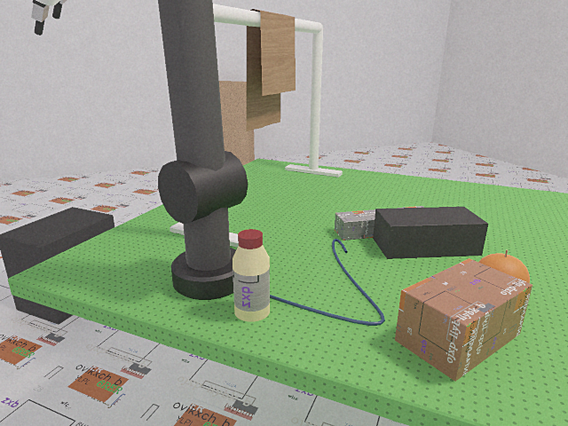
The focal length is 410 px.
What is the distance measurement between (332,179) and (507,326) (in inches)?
26.75

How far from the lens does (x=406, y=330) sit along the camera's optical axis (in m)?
0.460

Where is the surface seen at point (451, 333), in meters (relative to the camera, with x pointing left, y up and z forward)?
(-0.168, -0.121, 0.411)

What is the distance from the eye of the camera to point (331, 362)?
0.446m

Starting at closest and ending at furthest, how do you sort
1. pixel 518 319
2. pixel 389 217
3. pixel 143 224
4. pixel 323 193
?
1. pixel 518 319
2. pixel 389 217
3. pixel 143 224
4. pixel 323 193

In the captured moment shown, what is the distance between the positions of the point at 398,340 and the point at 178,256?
0.323m

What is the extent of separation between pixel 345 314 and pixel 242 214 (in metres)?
0.387

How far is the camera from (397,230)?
65.2 cm

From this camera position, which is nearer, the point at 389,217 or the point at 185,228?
the point at 185,228

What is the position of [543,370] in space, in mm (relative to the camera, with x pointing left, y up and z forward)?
(-276, -168, 436)

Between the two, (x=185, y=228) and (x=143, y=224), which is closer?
(x=185, y=228)

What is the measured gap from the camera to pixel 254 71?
2.684 feet

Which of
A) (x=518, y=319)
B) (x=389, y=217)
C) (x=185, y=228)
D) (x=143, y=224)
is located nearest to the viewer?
(x=518, y=319)

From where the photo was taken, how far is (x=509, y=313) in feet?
1.483

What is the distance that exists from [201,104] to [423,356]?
1.252 ft

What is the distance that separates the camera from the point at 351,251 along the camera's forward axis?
69.6 centimetres

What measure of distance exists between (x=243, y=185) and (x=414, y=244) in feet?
0.994

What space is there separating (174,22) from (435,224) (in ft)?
1.560

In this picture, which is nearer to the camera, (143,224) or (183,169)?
(183,169)

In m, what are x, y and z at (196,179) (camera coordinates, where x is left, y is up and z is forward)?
(0.105, 0.040, 0.495)

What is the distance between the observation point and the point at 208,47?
47.5 cm

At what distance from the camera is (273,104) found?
0.916 m

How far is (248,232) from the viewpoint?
1.630ft
